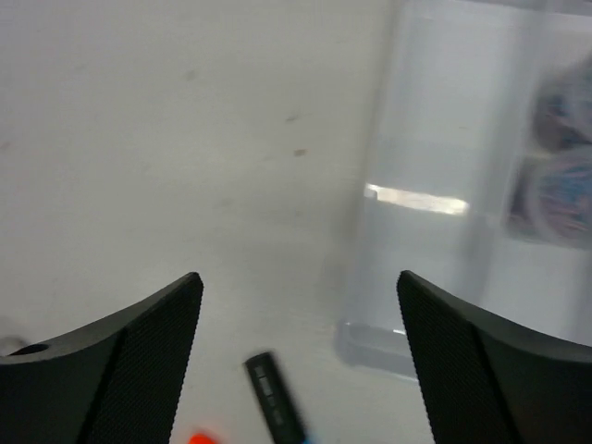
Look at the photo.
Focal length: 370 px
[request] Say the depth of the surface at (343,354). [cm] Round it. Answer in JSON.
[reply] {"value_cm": 29}
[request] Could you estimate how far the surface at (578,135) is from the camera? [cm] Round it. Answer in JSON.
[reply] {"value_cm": 24}
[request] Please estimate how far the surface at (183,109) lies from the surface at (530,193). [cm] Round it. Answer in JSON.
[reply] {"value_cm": 27}
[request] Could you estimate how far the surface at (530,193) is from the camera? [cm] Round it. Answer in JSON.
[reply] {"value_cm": 26}
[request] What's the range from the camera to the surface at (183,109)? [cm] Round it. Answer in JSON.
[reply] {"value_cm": 29}
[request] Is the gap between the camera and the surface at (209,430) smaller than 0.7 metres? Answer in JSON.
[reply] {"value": true}
